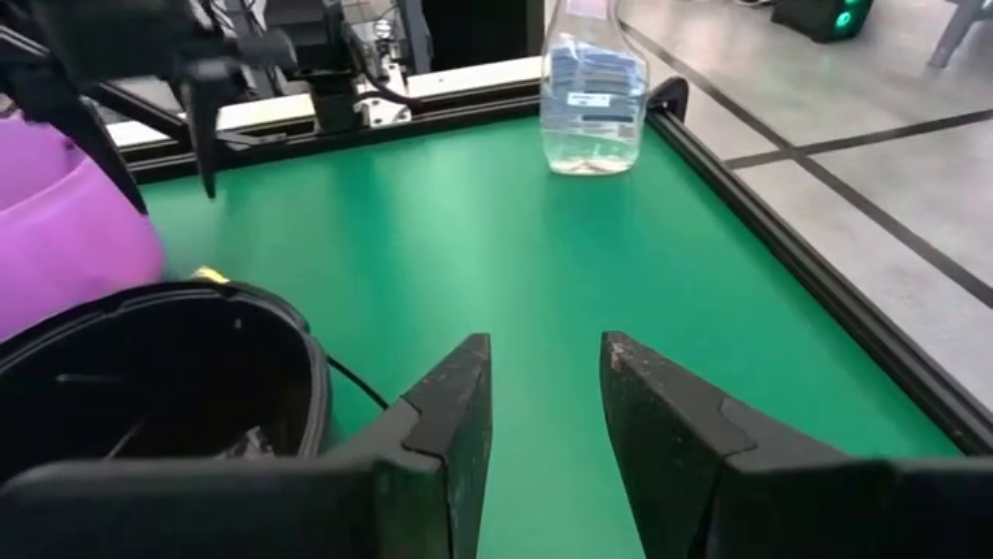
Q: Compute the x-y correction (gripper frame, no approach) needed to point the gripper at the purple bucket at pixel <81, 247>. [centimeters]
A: Left 30.2 cm, down 4.9 cm.
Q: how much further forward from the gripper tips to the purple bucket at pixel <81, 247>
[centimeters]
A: ~24.0 cm.
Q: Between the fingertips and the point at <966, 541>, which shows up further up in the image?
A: The fingertips.
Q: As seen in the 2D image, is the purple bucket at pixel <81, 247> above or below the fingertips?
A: Above.
